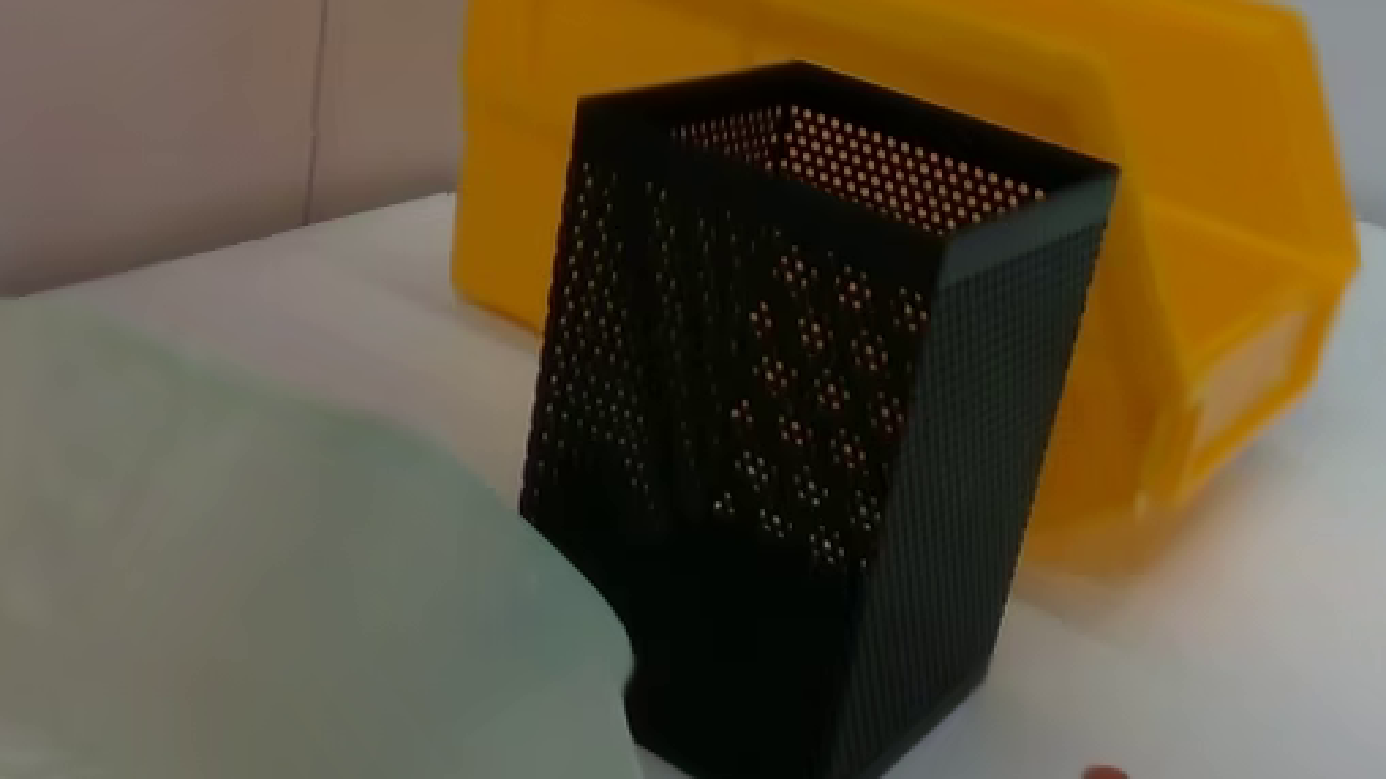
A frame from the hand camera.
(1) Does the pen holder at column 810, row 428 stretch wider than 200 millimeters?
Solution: No
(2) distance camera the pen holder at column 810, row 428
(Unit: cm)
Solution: 25.4
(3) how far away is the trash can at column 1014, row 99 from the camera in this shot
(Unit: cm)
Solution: 33.8
